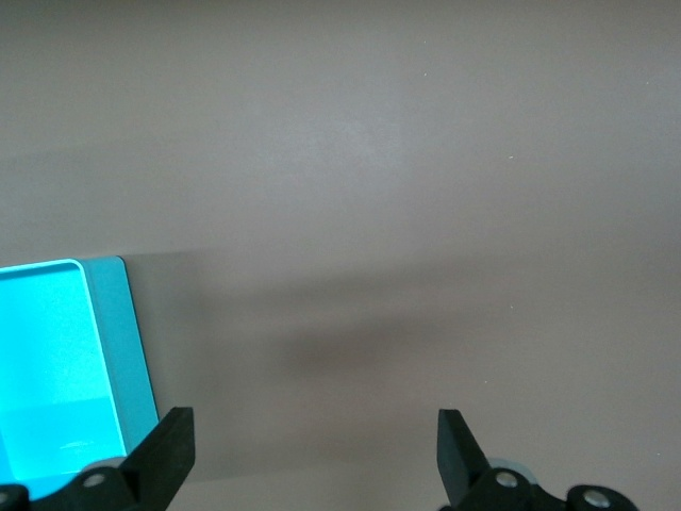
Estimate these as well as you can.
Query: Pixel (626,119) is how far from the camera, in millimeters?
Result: Close to 518 millimeters.
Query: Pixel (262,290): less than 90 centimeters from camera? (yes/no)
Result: Yes
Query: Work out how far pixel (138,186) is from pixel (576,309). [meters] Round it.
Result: Estimated: 0.60 meters.
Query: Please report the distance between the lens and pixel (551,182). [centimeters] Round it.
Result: The camera is 53 centimeters from pixel (551,182).
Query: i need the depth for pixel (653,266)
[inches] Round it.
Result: Roughly 22 inches.
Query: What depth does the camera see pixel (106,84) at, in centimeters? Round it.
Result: Roughly 51 centimeters from the viewpoint.
